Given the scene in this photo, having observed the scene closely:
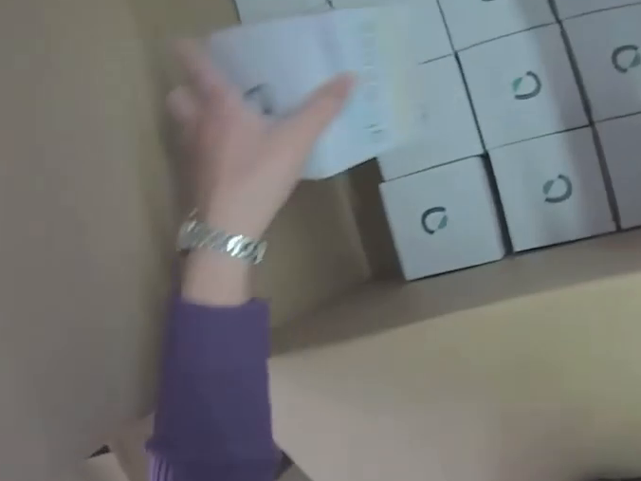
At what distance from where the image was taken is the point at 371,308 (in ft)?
2.092

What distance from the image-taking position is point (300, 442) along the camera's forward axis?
20.52 inches

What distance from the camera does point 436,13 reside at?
58.2cm

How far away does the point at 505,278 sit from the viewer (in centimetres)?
55.4

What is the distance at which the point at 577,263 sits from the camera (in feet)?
1.672

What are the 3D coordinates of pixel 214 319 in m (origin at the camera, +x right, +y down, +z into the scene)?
(-0.066, 0.047, 0.359)

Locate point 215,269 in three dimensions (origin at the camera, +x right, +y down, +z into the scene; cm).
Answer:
(-6.4, 1.6, 35.4)

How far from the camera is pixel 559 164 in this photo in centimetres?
55.2

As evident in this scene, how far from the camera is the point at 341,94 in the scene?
37.5 cm

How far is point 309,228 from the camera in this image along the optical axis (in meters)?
0.694

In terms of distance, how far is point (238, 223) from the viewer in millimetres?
354

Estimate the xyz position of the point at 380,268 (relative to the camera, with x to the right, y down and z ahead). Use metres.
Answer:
(0.081, 0.037, 0.782)
